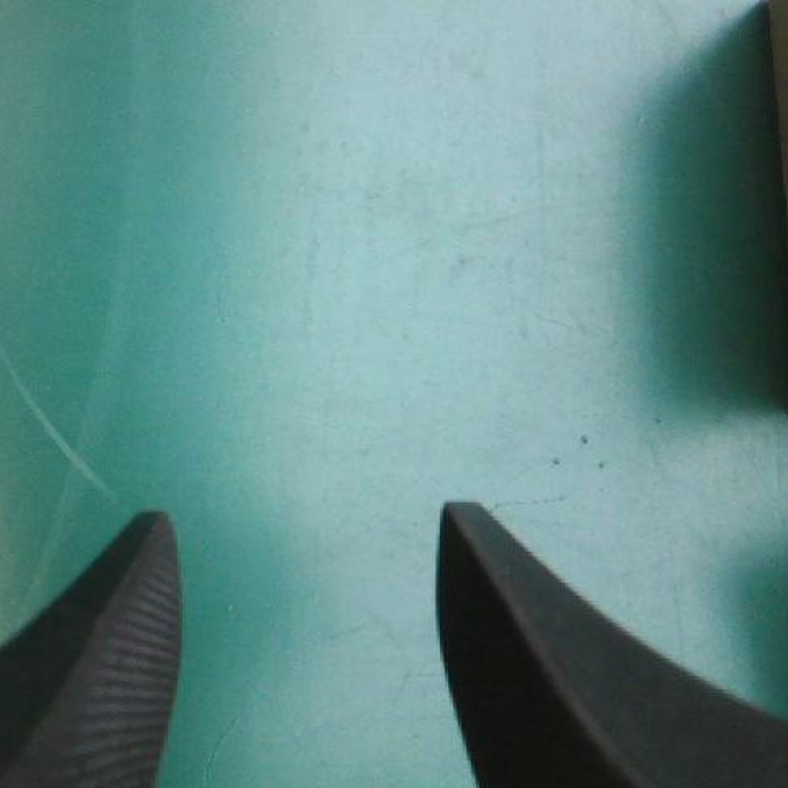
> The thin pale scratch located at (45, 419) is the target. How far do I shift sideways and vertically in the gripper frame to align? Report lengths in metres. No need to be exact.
left by 0.09 / down by 0.05
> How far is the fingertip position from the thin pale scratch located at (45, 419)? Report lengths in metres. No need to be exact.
0.18
